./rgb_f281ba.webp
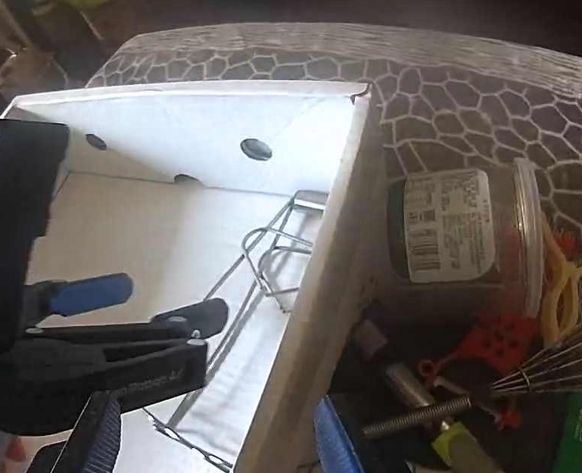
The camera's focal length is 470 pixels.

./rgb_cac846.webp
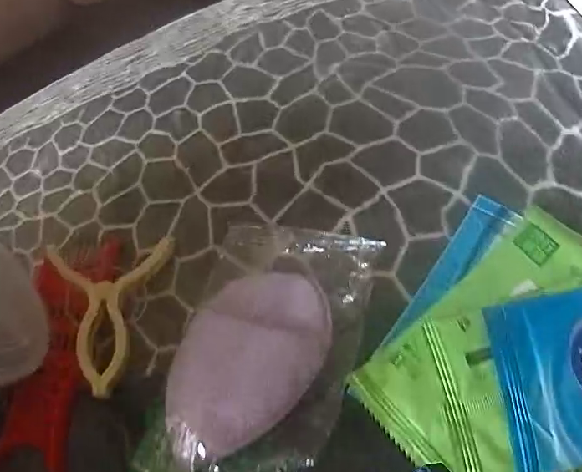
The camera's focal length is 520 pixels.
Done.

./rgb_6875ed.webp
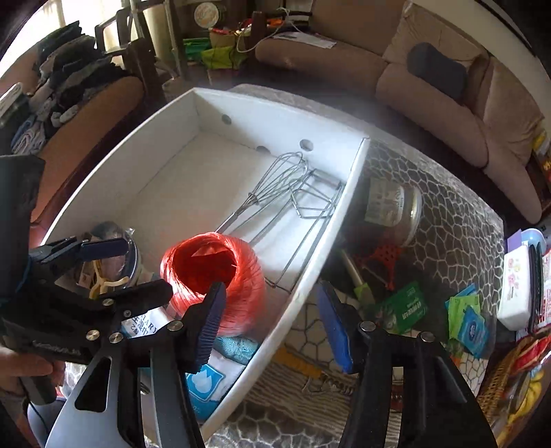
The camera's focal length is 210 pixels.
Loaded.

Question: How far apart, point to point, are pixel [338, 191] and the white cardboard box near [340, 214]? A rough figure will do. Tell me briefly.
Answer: Looks like 5 inches.

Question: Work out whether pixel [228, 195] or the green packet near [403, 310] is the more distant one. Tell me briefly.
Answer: Pixel [228, 195] is the farther one.

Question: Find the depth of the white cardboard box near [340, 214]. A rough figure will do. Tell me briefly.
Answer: Roughly 7 inches from the viewpoint.

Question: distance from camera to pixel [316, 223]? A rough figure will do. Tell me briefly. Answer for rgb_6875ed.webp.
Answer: Pixel [316, 223] sits about 11 inches away.

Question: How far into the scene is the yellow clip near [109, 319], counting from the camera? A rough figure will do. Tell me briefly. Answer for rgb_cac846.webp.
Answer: I'd estimate 9 inches.

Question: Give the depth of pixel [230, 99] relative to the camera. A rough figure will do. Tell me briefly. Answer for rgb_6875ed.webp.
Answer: It's about 11 inches away.

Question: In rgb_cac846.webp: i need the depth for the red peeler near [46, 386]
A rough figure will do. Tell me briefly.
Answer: 9 inches from the camera.

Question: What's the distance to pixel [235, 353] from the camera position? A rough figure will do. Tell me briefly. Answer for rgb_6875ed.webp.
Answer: The depth is 7 inches.

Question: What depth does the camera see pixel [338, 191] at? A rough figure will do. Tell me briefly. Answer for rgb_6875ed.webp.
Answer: About 12 inches.

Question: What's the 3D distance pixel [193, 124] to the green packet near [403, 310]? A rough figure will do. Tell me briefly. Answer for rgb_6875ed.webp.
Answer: About 18 inches, straight-line.

